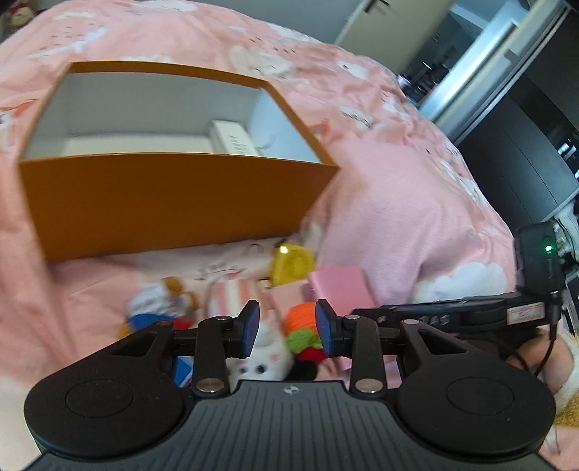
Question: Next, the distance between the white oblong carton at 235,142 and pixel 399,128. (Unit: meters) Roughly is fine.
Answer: 0.51

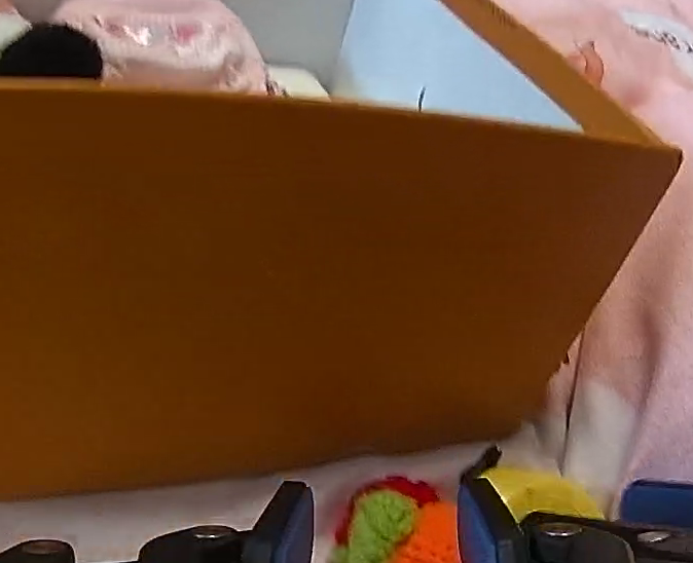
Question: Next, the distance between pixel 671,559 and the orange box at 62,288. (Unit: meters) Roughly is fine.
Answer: 0.12

